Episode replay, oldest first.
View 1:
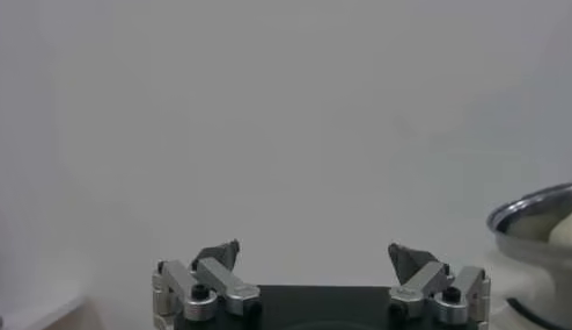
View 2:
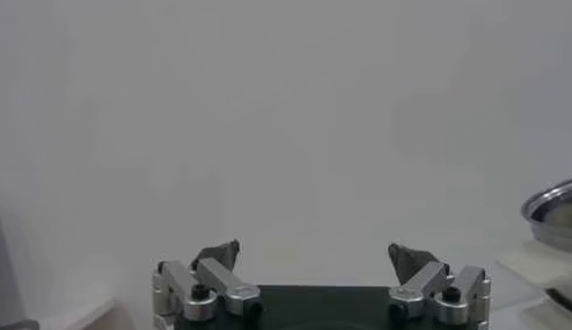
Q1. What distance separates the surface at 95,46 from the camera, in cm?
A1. 66.3

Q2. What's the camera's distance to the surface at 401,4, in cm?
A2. 62.1

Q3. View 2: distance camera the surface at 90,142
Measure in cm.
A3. 67.2

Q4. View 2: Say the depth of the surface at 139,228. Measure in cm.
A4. 67.0

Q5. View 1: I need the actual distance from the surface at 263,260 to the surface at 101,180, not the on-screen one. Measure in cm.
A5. 30.8

